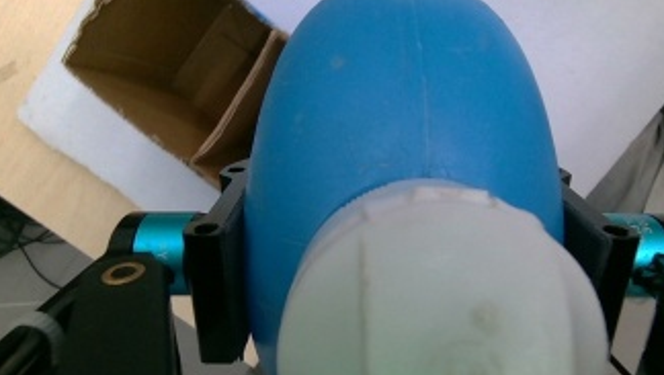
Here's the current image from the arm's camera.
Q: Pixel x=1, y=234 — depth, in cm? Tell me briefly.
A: About 125.9 cm.
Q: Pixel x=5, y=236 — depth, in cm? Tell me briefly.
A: About 125.9 cm.
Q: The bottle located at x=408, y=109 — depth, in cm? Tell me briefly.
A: About 7.7 cm.
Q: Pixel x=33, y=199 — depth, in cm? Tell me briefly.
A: About 49.3 cm.
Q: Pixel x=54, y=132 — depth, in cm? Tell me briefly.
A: About 45.9 cm.
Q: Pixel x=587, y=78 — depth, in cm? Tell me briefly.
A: About 40.7 cm.
